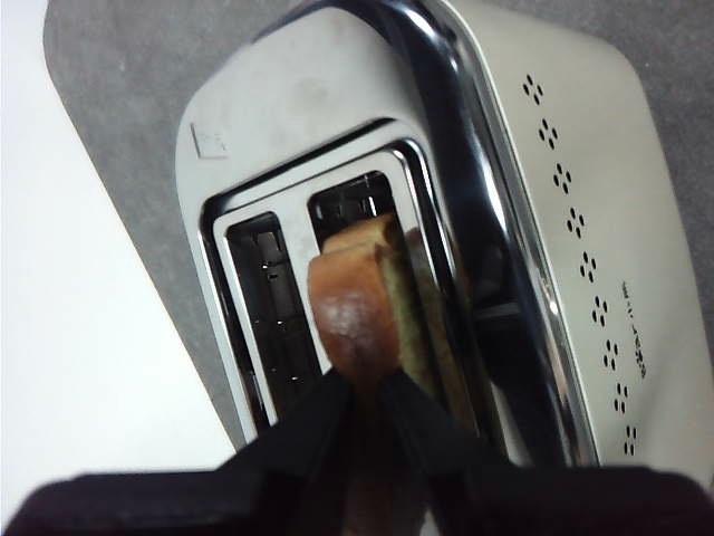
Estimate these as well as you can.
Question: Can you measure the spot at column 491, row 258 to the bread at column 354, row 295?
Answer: The spot at column 491, row 258 and the bread at column 354, row 295 are 3.8cm apart.

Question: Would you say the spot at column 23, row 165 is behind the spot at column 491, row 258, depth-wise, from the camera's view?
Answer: Yes

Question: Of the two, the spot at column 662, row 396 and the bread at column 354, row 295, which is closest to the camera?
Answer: Of the spot at column 662, row 396 and the bread at column 354, row 295, nearest the camera position is the bread at column 354, row 295.

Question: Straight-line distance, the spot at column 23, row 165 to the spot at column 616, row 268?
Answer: The segment joining the spot at column 23, row 165 and the spot at column 616, row 268 has a length of 71.3cm.

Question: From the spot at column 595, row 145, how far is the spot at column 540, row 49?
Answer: Measured in 3D, the distance from the spot at column 595, row 145 to the spot at column 540, row 49 is 3.8cm.

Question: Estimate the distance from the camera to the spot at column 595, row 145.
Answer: In camera coordinates, the spot at column 595, row 145 has a depth of 17.7cm.

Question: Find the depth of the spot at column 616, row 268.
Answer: Relative to the camera, the spot at column 616, row 268 sits at a depth of 16.9cm.

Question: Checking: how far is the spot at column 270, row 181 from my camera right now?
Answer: In this image, the depth of the spot at column 270, row 181 is roughly 17.9cm.

